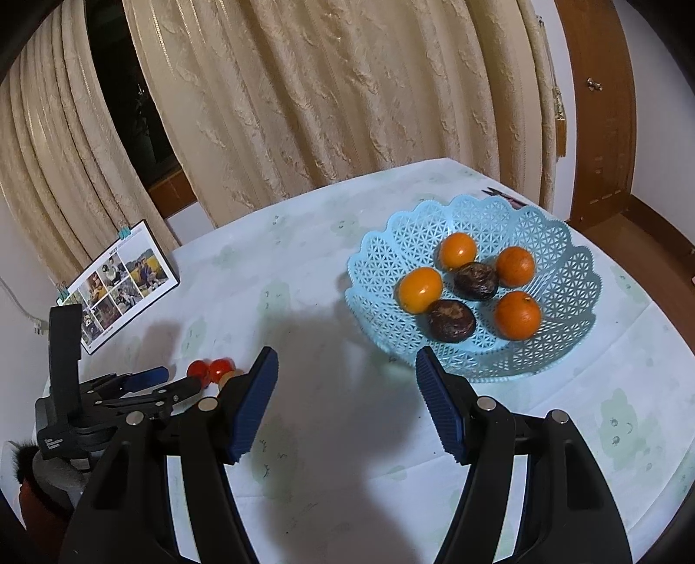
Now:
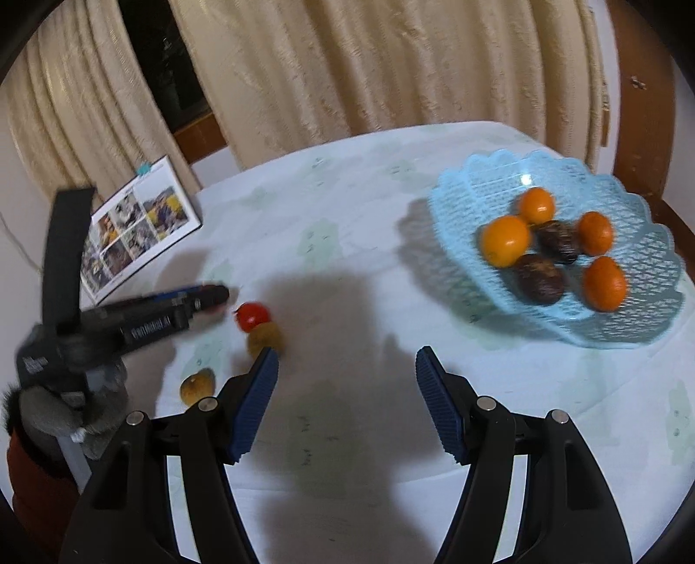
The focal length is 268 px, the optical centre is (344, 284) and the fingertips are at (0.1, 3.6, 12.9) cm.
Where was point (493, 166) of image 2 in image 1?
[416, 218]
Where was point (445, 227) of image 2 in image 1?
[365, 284]
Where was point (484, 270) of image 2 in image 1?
[400, 318]
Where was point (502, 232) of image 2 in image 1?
[414, 283]
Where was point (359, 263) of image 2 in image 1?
[304, 318]
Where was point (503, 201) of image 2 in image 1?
[427, 249]
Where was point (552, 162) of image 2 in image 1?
[476, 204]
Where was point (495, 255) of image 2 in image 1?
[408, 304]
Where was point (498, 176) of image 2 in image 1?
[422, 227]
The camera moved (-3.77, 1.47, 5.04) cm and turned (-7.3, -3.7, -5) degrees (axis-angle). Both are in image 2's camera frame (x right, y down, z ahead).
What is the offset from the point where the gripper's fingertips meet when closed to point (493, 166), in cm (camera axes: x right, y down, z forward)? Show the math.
In image 1: (416, 218)
Lens distortion: too large to triangulate
Depth by eye ≈ 20.3 cm
Right of the camera ≈ 13.8 cm
Down from the camera ≈ -11.0 cm
From the fingertips = (right, down, depth) - fingertips = (13.8, -11.0, 20.3) - (0.1, 3.6, 12.9) = (13.7, -14.6, 7.4) cm
Would the fingertips close on that exact spot? no
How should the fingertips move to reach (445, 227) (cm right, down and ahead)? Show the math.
In image 1: (365, 284)
Lens distortion: too large to triangulate
Depth by eye ≈ 16.2 cm
Right of the camera ≈ 6.5 cm
Down from the camera ≈ -3.7 cm
From the fingertips = (right, down, depth) - fingertips = (6.5, -3.7, 16.2) - (0.1, 3.6, 12.9) = (6.4, -7.3, 3.3) cm
Would the fingertips close on that exact spot? no
